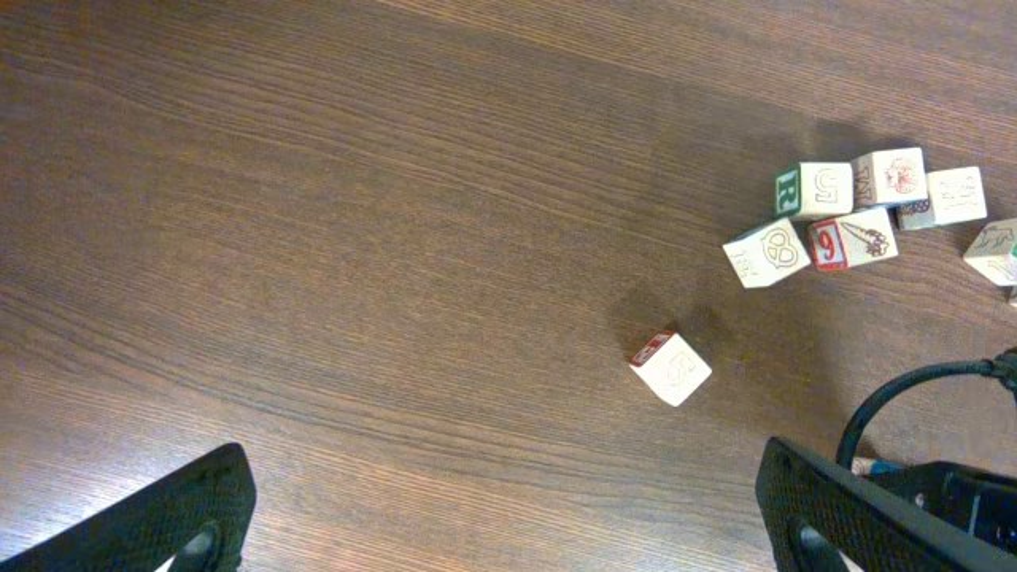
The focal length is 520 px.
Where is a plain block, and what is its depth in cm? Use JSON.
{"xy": [669, 364], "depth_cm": 29.2}
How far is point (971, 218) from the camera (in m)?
0.298
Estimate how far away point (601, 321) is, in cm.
32.2
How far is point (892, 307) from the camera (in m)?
0.327
